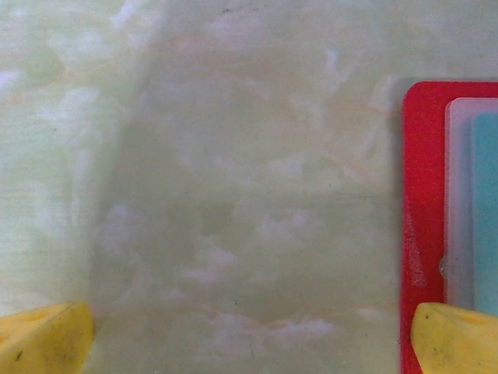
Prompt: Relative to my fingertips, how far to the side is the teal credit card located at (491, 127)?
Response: 6.9cm right

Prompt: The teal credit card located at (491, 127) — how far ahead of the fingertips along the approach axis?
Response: 2.3cm

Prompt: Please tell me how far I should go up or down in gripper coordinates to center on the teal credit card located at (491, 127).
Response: 4.5cm up

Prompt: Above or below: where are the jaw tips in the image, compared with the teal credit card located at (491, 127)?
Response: below

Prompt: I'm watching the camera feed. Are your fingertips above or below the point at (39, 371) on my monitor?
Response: above

